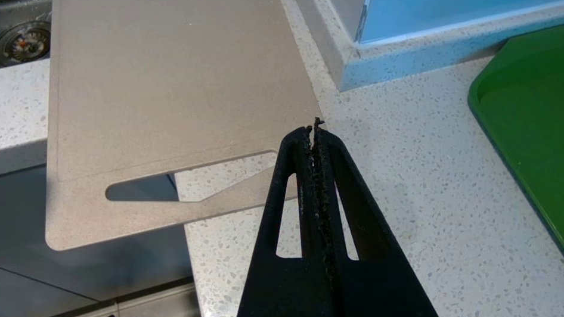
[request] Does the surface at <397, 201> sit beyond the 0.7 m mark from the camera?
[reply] No.
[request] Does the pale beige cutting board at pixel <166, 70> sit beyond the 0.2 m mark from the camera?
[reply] Yes.
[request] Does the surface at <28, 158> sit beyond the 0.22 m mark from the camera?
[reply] Yes.
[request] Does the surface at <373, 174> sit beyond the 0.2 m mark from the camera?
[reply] Yes.
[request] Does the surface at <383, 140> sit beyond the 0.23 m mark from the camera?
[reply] Yes.
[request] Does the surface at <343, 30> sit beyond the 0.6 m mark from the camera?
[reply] No.
